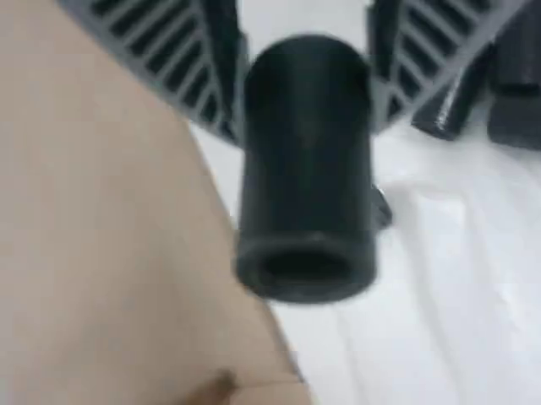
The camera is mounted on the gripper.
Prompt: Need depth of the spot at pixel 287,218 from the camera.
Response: 3.3 in

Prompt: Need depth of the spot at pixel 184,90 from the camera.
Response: 3.4 in

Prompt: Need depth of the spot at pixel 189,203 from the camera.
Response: 10.8 in

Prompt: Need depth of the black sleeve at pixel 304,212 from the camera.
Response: 3.2 in

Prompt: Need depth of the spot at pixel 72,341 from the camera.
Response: 10.0 in

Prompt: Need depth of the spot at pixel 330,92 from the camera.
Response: 3.7 in

